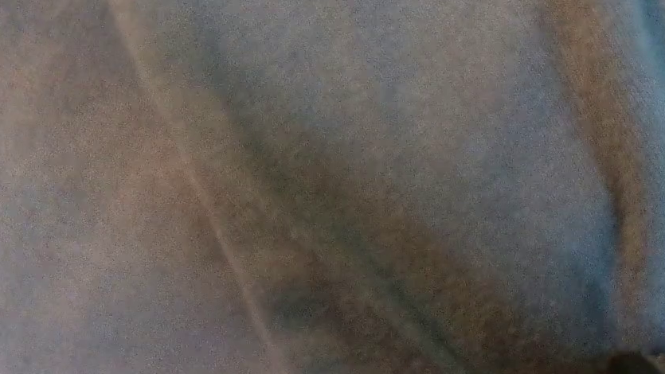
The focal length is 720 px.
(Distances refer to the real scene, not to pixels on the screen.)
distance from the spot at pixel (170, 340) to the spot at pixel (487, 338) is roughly 5.4 centimetres
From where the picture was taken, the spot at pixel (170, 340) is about 12.7 centimetres away.
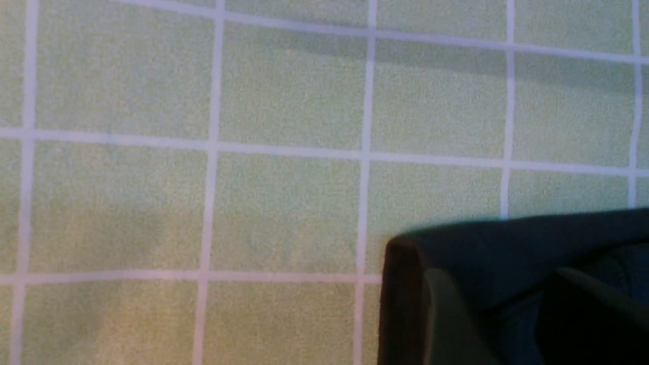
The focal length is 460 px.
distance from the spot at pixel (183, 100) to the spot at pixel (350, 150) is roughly 5.2 centimetres
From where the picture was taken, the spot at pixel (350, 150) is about 14.5 centimetres away.
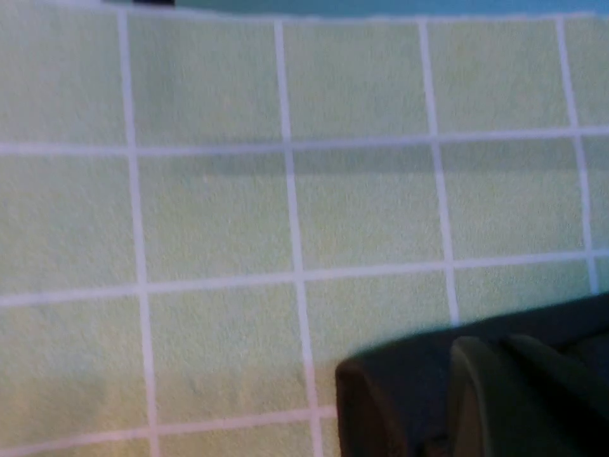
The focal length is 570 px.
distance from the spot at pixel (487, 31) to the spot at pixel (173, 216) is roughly 11.9 centimetres
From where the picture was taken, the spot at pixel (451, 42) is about 19.2 centimetres away.
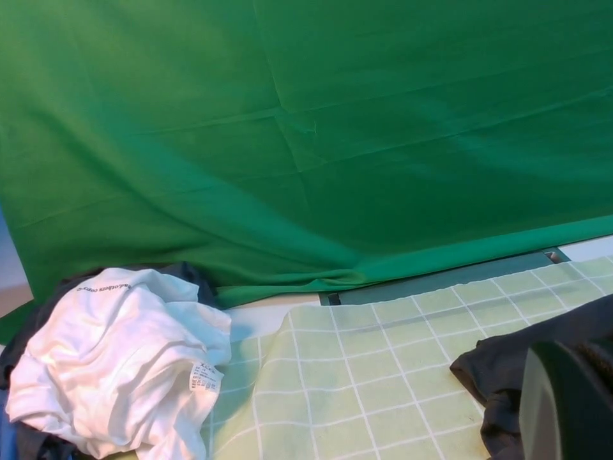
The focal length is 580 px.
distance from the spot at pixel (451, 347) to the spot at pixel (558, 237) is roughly 24.1 centimetres
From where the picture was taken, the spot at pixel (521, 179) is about 67.4 centimetres away.
